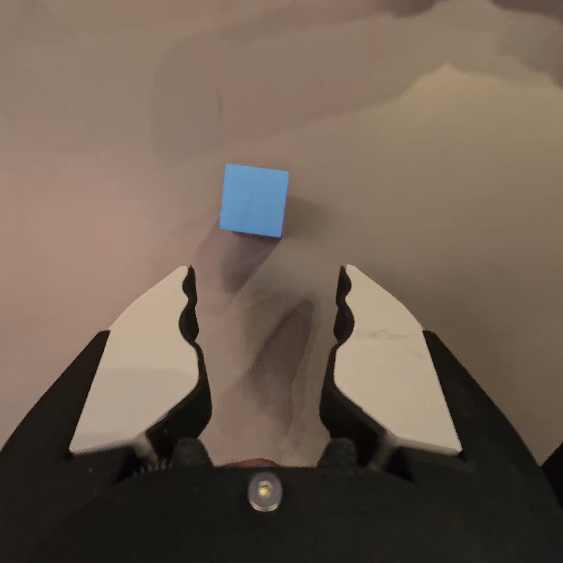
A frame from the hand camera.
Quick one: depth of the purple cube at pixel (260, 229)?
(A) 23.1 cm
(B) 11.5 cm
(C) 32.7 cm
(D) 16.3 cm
(B) 11.5 cm

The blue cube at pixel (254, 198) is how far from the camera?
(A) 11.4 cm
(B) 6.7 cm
(A) 11.4 cm

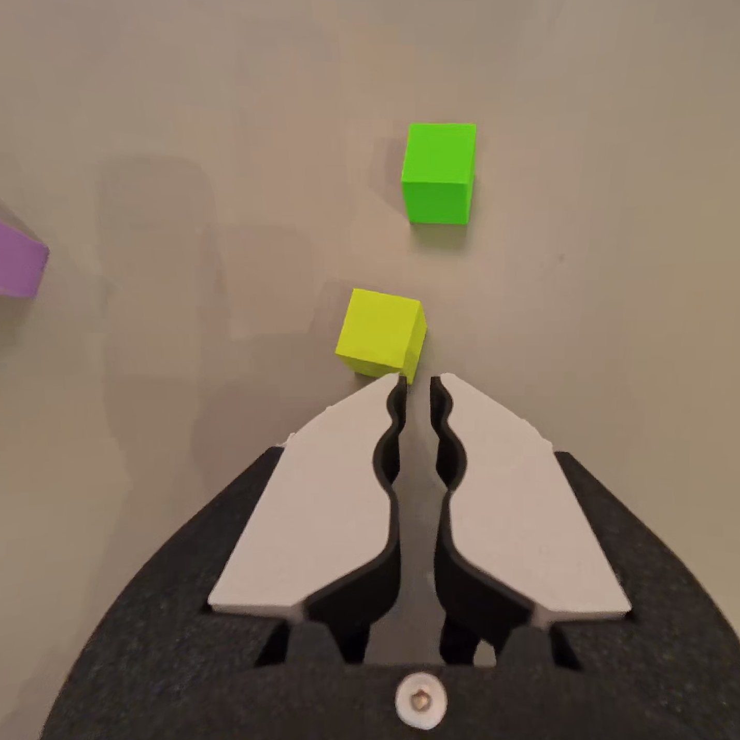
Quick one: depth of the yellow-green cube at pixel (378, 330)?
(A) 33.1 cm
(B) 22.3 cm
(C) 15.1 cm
(C) 15.1 cm

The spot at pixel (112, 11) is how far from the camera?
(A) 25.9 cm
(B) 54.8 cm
(A) 25.9 cm

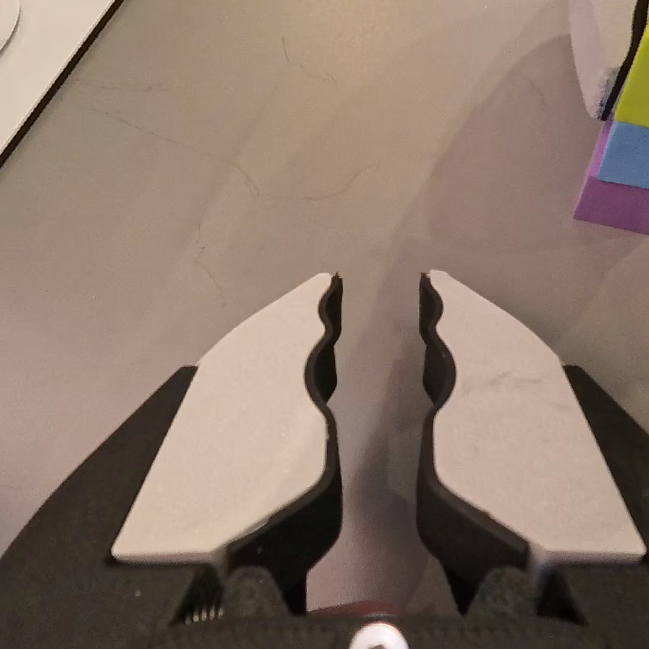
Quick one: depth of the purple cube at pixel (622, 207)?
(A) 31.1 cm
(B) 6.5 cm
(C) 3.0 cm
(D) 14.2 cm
(D) 14.2 cm

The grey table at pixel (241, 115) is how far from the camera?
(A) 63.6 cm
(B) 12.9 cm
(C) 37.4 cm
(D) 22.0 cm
(D) 22.0 cm

